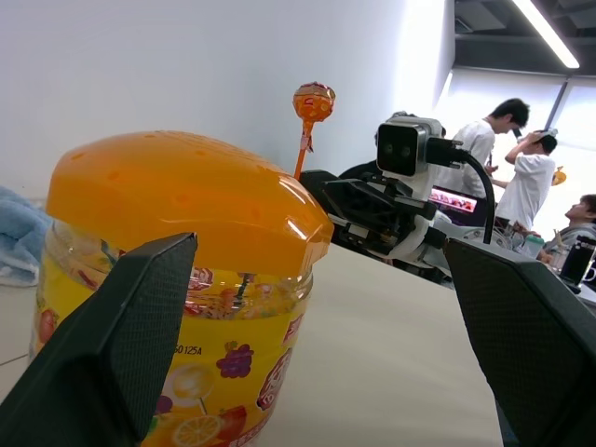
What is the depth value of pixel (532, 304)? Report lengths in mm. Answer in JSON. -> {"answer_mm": 66}
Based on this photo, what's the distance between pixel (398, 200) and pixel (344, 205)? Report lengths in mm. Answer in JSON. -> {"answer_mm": 45}
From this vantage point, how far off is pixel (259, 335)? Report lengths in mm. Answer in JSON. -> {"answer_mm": 163}
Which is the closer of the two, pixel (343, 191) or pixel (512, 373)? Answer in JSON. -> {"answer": "pixel (512, 373)"}
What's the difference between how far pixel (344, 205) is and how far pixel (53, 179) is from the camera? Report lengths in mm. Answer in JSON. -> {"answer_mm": 163}
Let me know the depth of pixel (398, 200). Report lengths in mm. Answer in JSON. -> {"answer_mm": 306}
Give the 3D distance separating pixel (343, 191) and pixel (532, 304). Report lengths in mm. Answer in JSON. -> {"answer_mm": 243}
